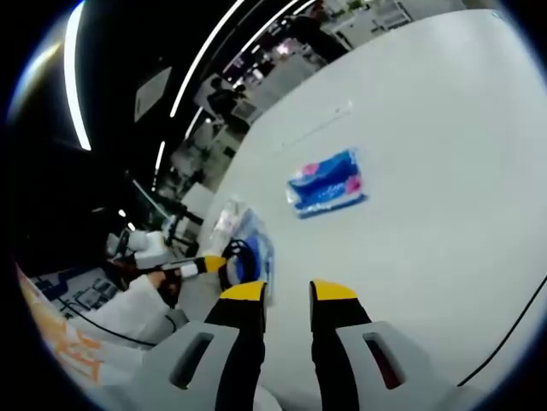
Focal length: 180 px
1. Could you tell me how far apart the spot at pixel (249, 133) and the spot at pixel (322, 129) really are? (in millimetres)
Roughly 782 millimetres in a straight line.
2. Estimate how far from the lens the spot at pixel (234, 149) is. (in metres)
Roughly 4.283 metres.
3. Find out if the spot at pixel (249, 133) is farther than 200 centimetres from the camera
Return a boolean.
False
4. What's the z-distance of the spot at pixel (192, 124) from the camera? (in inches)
The camera is 155.9 inches from the spot at pixel (192, 124).
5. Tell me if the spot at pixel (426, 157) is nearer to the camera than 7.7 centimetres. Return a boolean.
False
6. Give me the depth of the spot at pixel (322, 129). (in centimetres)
Its depth is about 41.1 centimetres.
